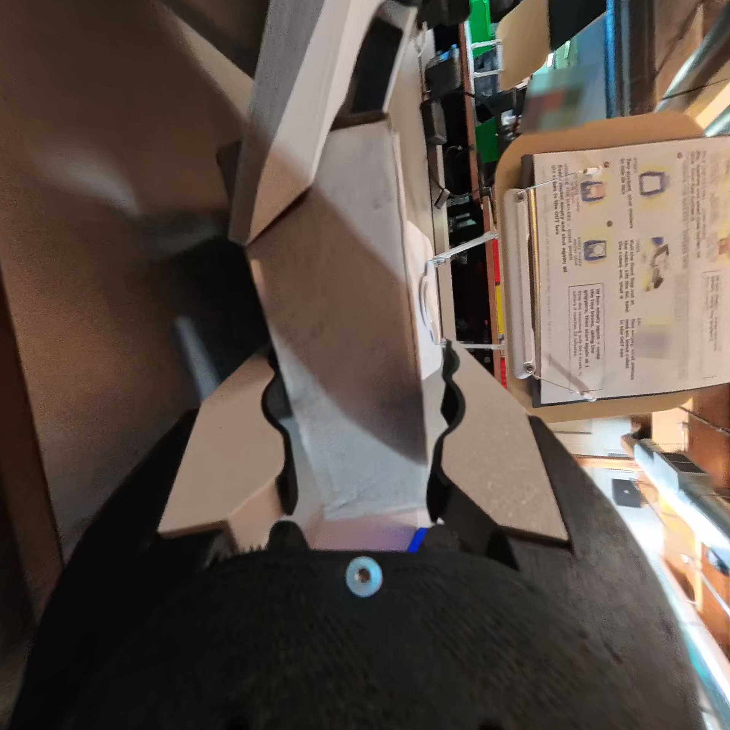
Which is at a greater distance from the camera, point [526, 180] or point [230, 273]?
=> point [526, 180]
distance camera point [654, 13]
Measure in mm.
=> 4724
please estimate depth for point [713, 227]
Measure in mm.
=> 356
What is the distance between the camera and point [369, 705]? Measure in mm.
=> 38
